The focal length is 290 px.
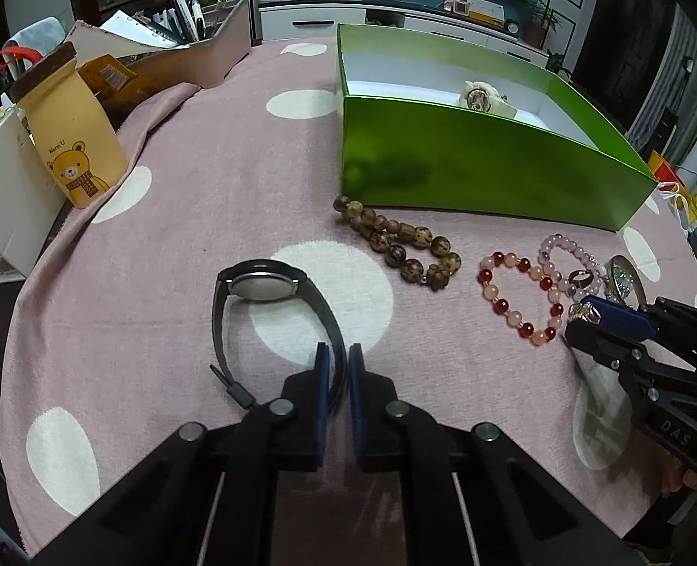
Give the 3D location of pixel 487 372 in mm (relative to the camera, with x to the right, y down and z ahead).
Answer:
(70, 45, 129)

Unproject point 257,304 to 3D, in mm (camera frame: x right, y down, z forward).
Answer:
(-45, 11, 139)

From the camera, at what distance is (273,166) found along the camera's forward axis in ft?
0.622

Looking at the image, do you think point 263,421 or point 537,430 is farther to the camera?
point 537,430

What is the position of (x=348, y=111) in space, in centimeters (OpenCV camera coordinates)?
(0.1, -7.7, 11.6)

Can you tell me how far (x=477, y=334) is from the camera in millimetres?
139

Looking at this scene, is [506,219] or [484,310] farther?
[506,219]

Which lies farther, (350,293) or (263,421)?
(350,293)

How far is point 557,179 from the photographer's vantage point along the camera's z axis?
5.73 inches

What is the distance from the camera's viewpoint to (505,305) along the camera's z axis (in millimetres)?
143

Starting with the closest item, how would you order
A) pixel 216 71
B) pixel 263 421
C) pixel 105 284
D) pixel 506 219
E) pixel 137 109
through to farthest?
pixel 263 421, pixel 105 284, pixel 506 219, pixel 137 109, pixel 216 71

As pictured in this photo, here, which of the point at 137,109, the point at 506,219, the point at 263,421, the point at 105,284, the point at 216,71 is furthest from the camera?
the point at 216,71

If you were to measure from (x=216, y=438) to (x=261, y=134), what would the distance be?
0.729ft

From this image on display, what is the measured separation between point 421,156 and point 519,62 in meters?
0.267

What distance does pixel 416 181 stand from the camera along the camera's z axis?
0.509 feet

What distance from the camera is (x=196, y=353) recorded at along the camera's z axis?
0.124 meters

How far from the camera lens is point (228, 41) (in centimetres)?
25.1

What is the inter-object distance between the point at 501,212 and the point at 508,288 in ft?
0.191

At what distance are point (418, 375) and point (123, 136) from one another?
0.327 meters

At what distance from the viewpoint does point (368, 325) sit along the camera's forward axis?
138 mm

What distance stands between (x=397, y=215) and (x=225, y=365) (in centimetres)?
12.8

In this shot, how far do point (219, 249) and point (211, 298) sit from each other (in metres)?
0.031

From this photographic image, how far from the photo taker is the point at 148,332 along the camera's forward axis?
0.413 feet
